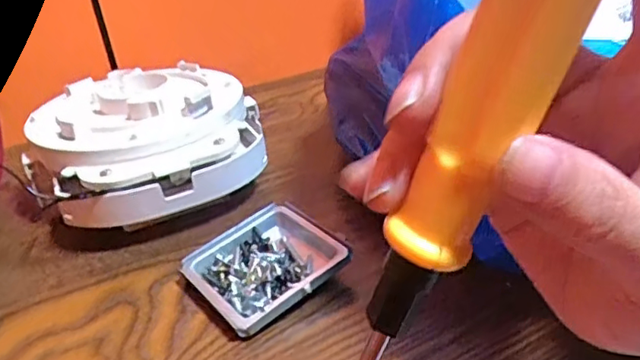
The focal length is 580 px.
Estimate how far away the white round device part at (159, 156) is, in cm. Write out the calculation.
Endpoints: (25, 176), (258, 114)
True span ~ 16.2 cm
Apparent span = sqrt((258 - 25)**2 + (176 - 114)**2) = 241 px
Depth = focal length * true span / apparent span = 580 * 16.2 / 241 = 39.0 cm
